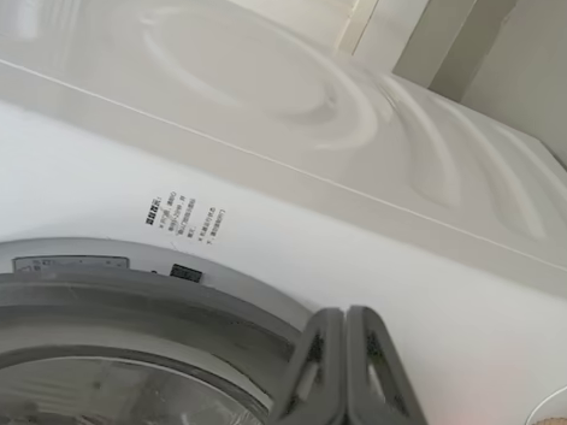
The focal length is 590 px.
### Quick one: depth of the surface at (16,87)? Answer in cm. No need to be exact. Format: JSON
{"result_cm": 40}

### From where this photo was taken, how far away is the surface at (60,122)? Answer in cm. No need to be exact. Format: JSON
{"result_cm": 38}

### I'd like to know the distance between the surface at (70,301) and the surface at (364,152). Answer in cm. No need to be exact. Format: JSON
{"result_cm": 29}

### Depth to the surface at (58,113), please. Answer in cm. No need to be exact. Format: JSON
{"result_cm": 39}

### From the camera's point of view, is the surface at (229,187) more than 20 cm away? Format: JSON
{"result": true}

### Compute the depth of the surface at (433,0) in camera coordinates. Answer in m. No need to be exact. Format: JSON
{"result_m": 1.33}

